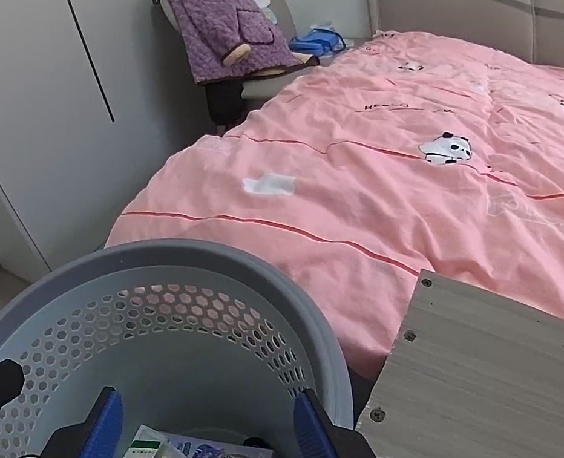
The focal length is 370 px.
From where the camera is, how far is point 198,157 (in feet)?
2.02

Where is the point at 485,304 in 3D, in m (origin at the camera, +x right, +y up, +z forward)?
(0.142, -0.043, 0.226)

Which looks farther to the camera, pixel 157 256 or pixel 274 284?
pixel 157 256

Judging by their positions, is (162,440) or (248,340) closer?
(248,340)

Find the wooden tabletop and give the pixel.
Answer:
[541,411]

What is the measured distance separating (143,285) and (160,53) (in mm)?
1439

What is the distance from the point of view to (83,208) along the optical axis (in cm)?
120.9

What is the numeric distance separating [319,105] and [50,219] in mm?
940

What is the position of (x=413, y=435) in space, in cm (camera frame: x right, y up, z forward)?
(7.3, -10.0, 16.2)

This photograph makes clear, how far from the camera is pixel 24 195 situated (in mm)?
979

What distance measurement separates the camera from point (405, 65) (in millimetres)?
1145

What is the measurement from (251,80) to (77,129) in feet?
2.18

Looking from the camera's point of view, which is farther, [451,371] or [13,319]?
[13,319]

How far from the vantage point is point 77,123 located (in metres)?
1.12

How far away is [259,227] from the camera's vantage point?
428 millimetres

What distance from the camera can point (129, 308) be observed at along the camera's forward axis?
0.925 ft

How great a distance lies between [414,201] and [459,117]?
34.4 cm

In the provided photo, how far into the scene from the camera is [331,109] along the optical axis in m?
0.74
